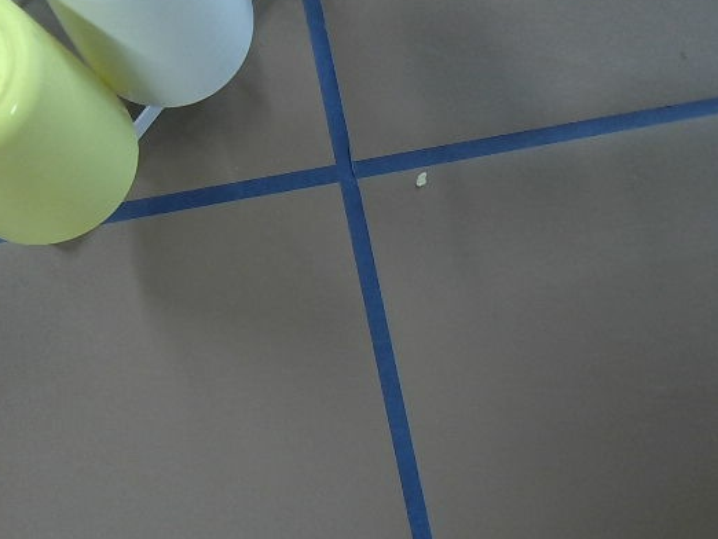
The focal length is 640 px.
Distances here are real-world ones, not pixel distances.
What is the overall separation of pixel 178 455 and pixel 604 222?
0.257 metres

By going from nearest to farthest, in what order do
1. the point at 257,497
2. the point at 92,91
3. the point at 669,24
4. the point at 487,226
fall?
the point at 92,91 < the point at 257,497 < the point at 487,226 < the point at 669,24

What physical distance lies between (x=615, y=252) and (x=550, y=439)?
10.7 centimetres

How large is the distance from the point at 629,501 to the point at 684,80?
235 mm

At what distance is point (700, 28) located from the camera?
37.0cm

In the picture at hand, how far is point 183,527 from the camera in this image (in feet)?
1.037

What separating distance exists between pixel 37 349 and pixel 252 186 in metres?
0.137

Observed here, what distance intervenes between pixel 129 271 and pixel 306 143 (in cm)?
11.4

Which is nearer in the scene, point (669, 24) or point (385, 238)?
point (385, 238)

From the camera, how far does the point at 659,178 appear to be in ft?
1.169

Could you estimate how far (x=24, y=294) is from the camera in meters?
0.326

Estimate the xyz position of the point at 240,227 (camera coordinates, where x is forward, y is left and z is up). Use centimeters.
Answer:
(33.8, 6.3, 2.2)

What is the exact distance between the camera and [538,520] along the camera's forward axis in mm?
327

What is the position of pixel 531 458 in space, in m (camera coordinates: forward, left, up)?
(0.331, -0.089, -0.098)

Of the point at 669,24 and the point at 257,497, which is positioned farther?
the point at 669,24

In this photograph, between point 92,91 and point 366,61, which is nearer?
point 92,91

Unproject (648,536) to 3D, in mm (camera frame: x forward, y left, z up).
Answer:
(330, -149, -138)

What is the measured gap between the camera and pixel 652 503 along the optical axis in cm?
33.2

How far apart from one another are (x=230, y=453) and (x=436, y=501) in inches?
4.23

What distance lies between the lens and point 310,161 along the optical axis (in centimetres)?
34.5

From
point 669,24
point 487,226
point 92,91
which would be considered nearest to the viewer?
point 92,91

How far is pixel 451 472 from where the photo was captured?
0.328m

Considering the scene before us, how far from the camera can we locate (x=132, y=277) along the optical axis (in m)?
0.331
